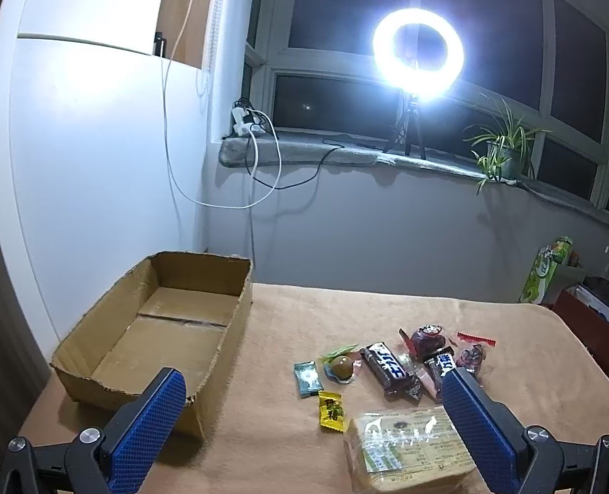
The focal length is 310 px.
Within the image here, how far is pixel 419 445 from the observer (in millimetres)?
198

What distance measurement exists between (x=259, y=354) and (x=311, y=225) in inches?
22.26

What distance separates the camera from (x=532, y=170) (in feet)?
4.646

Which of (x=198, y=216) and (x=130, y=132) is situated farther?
(x=198, y=216)

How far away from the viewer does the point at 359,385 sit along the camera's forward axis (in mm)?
307

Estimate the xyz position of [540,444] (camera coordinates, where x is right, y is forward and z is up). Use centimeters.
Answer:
(6.2, 4.9, -5.0)

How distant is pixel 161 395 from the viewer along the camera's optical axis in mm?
83

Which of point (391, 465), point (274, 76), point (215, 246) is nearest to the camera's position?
point (391, 465)

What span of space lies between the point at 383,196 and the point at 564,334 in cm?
58.0

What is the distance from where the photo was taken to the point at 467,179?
78.4 centimetres

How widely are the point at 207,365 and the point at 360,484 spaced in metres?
0.205

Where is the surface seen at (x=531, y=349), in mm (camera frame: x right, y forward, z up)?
(359, 363, -151)

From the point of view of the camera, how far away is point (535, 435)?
2.10 inches

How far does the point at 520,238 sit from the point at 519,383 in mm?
722

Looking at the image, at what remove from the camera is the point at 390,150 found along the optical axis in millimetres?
849

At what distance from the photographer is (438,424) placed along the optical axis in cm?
22.1

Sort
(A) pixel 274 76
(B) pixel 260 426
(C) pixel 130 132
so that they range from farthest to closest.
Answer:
(A) pixel 274 76, (C) pixel 130 132, (B) pixel 260 426

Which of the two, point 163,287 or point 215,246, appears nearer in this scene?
point 163,287

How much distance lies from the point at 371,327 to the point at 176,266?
0.984ft

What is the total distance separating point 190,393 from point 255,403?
68mm

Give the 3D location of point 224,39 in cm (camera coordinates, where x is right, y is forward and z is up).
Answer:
(-23.2, 71.3, 60.7)

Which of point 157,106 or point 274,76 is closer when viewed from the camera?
point 157,106

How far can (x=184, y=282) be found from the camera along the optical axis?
44.3 cm
